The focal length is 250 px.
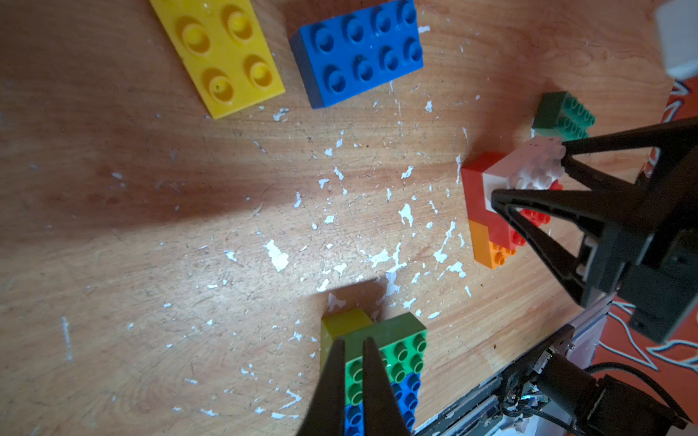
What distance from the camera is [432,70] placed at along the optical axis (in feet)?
0.532

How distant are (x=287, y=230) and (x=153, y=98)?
3.24 inches

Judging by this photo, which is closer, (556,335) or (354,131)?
(354,131)

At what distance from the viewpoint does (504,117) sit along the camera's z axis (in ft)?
0.684

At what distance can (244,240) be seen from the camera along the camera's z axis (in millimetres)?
137

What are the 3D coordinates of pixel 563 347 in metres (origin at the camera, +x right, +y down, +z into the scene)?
(0.378, 0.213, 0.437)

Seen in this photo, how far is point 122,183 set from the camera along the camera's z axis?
0.107m

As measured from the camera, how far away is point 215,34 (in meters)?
0.091

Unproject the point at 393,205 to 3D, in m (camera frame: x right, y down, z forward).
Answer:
(0.032, -0.009, 0.179)

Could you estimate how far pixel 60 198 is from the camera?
3.92 inches

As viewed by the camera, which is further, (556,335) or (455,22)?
(556,335)

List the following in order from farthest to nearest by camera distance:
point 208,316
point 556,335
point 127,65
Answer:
point 556,335
point 208,316
point 127,65

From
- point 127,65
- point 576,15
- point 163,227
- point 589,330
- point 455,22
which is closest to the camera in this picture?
point 127,65

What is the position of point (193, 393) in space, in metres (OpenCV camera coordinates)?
(-0.090, 0.095, 0.148)

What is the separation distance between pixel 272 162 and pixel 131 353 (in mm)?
113

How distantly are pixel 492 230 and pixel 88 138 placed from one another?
0.831 ft

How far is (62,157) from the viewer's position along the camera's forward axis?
0.317 feet

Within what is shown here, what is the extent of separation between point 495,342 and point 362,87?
1.106ft

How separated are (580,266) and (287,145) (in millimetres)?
186

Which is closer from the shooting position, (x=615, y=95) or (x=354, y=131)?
(x=354, y=131)

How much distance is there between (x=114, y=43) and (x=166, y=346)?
0.430ft

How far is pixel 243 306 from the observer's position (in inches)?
5.79

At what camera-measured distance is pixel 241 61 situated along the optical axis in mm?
97
